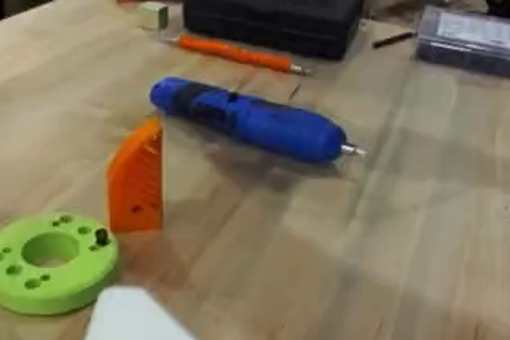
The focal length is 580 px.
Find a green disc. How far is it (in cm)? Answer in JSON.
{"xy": [50, 257], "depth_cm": 41.1}
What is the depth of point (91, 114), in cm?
60.0
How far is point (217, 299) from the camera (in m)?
0.400
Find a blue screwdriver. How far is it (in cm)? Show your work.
Pixel: (286, 130)
Endpoints: (151, 95), (364, 151)
Size in pixels = √((364 - 151)² + (151 - 95)²) = 220 px
True size ≈ 22.5 cm
Depth = focal length × true size / size in pixels = 580 × 22.5 / 220 = 59.3 cm
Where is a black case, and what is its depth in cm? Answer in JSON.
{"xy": [294, 18], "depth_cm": 76.7}
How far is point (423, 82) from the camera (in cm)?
75.3
